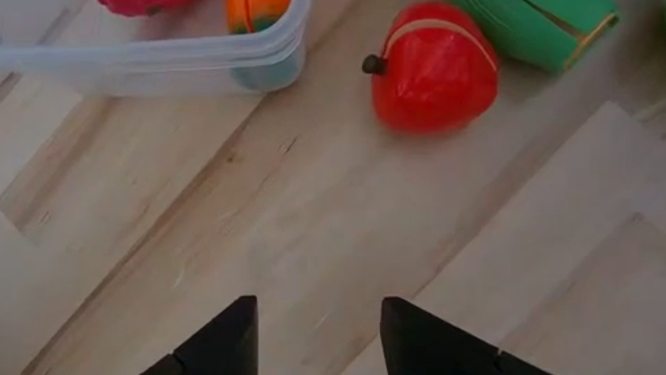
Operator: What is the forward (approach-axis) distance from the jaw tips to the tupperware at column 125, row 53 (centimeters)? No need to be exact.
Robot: Roughly 11cm.
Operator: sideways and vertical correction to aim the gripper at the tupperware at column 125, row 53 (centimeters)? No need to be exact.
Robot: 8cm to the left, 7cm up.
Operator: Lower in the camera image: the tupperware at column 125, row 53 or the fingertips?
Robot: The fingertips.
